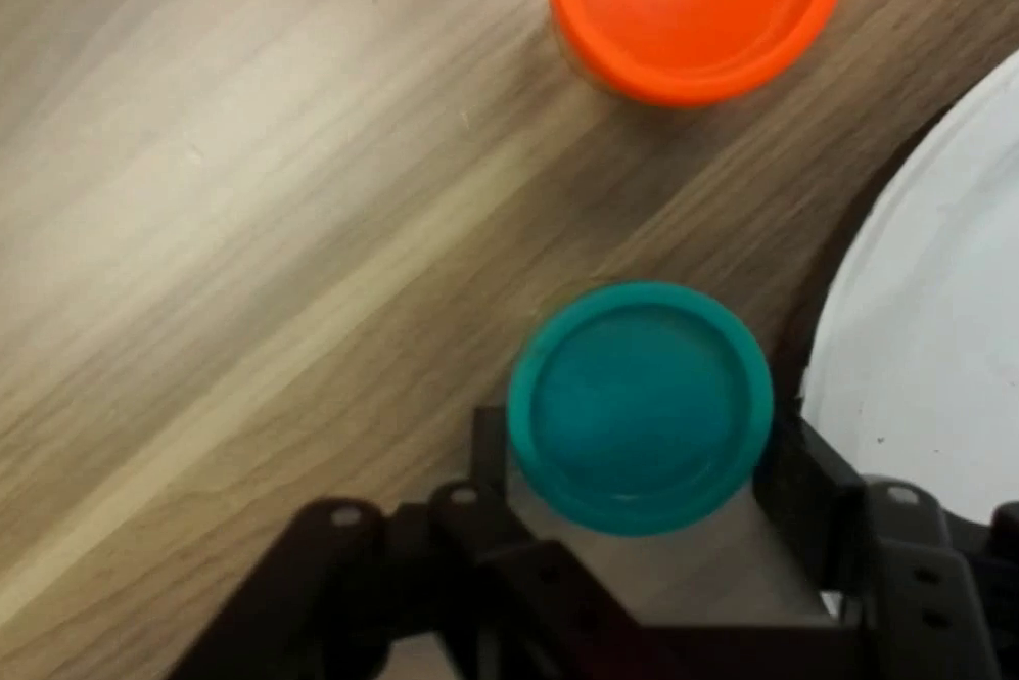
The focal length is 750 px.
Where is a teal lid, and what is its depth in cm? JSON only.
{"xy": [642, 380], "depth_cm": 14.7}
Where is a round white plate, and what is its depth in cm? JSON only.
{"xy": [978, 375], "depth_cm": 19.7}
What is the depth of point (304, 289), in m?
0.189
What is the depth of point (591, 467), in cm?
14.8
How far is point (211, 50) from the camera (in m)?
0.176
